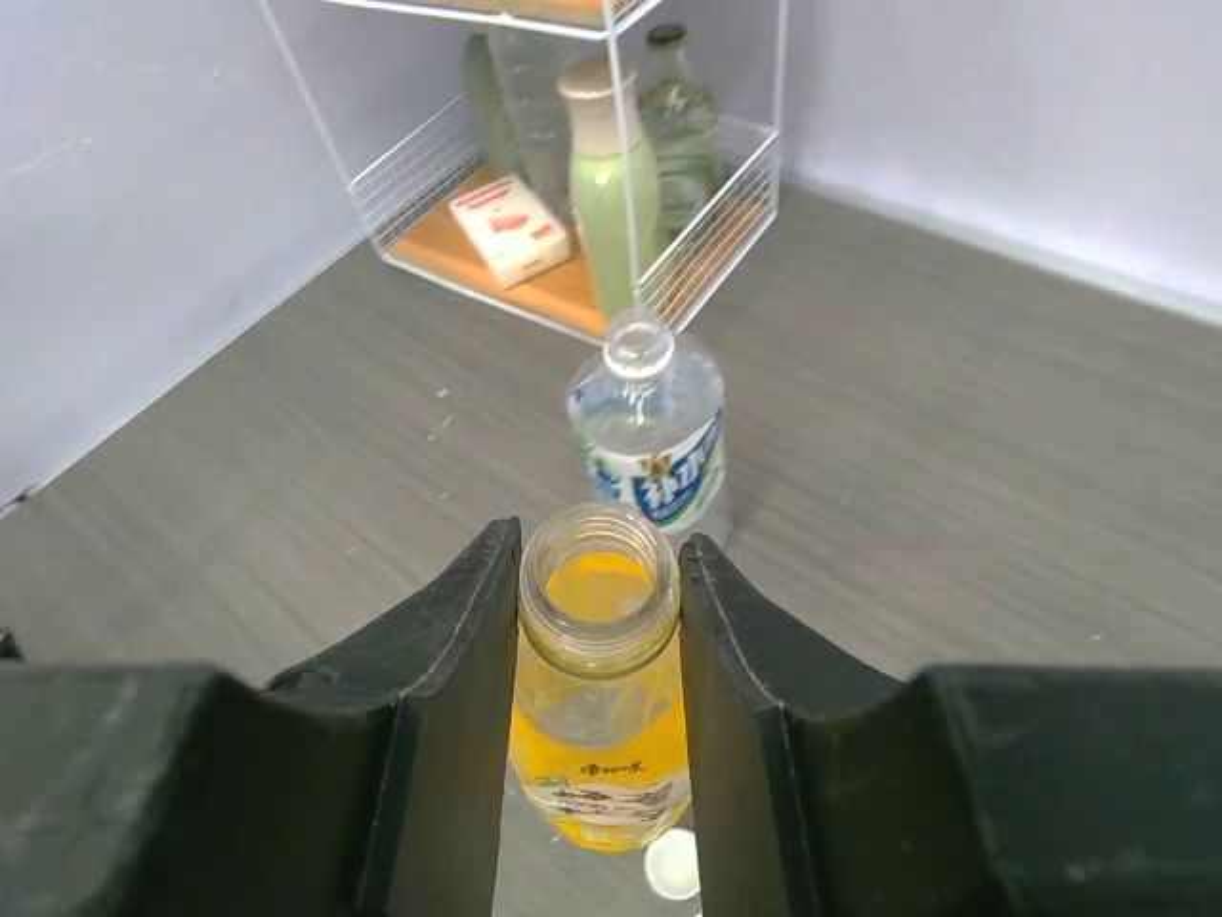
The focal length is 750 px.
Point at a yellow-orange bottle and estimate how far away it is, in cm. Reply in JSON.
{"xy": [596, 736], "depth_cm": 15.3}
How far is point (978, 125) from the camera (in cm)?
56.1
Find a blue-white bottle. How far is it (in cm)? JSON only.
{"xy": [646, 402], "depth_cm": 33.4}
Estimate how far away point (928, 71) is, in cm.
55.5
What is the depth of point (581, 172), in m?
0.484
